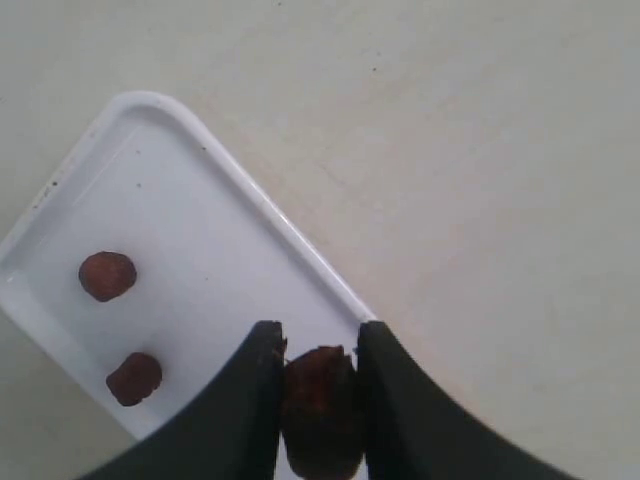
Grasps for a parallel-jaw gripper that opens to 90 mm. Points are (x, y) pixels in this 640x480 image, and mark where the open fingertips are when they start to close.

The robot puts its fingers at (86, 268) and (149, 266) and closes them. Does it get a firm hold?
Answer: Yes

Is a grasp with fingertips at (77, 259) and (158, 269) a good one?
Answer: Yes

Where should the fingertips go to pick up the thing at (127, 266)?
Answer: [[87, 232], [146, 300]]

